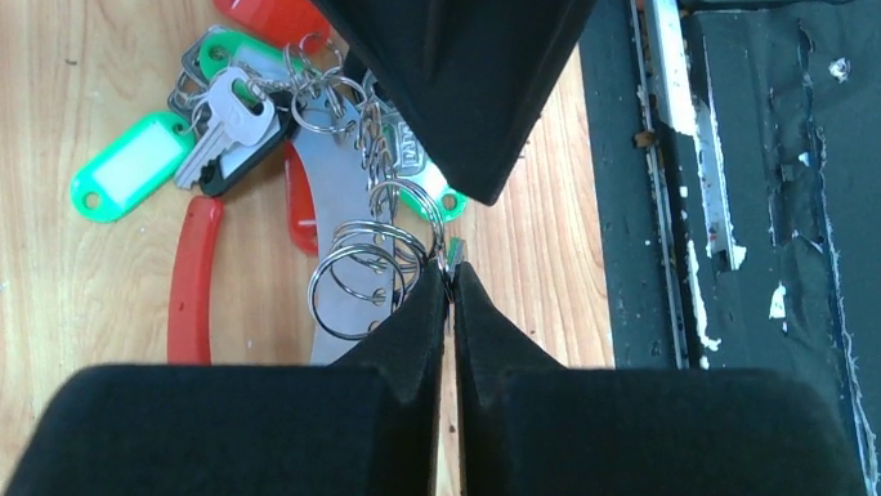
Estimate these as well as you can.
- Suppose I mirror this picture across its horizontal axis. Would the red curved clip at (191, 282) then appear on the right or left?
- left
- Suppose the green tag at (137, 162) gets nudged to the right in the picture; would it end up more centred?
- yes
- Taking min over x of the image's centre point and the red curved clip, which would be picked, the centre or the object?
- the object
